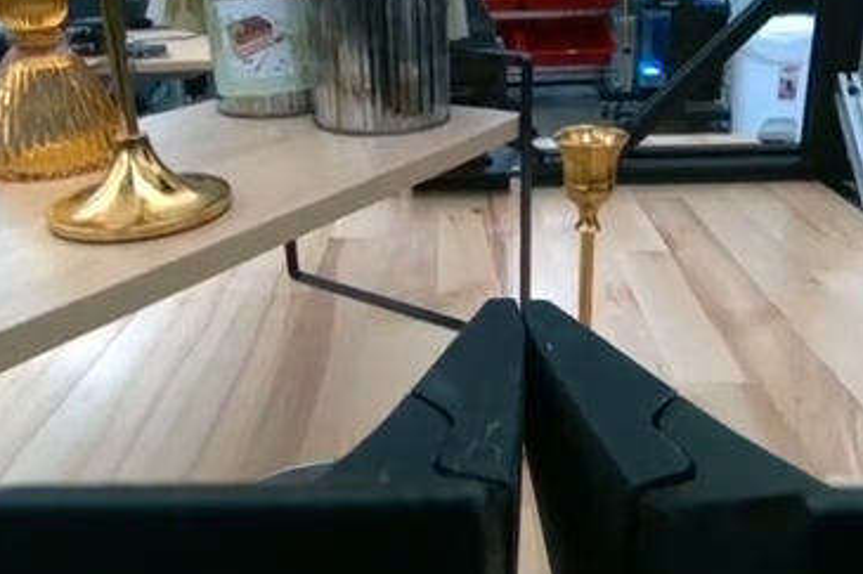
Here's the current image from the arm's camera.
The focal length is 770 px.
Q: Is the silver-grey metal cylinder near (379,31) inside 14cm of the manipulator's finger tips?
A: No
